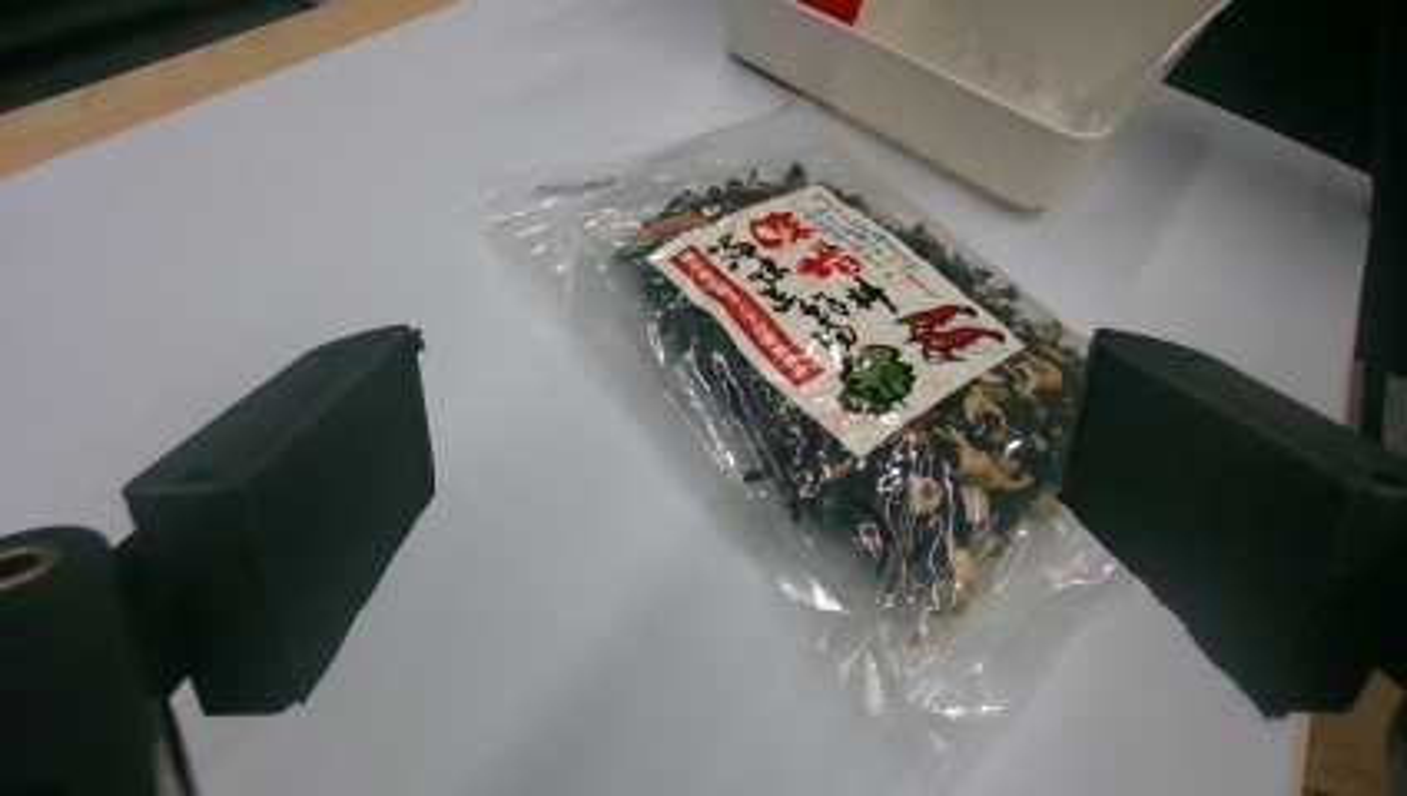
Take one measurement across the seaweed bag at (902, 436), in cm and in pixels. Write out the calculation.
Physical size ≈ 26.1 cm
Edge pixels: (676, 148), (1061, 638)
Apparent size = √((1061 − 676)² + (638 − 148)²) = 623 px
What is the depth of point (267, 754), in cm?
18.3
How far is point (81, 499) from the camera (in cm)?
21.7
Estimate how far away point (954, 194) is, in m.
0.378
